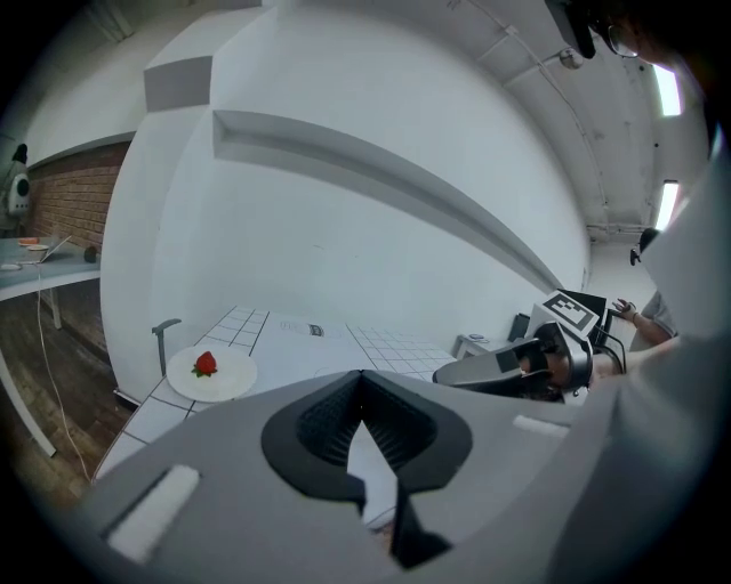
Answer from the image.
In this image, pixel column 311, row 242 is behind pixel column 506, row 362 by roughly 551 millimetres.
Ranking pixel column 359, row 291 and pixel column 221, row 325 by depth, the farther comes out as pixel column 359, row 291.
The direct distance between pixel column 221, row 325 and pixel column 359, row 291 works out to 530 millimetres.
Of pixel column 292, row 406 and pixel column 348, row 300, the one in front from the camera's view is pixel column 292, row 406.
In this image, the depth of pixel column 288, row 394 is roughly 73 millimetres.
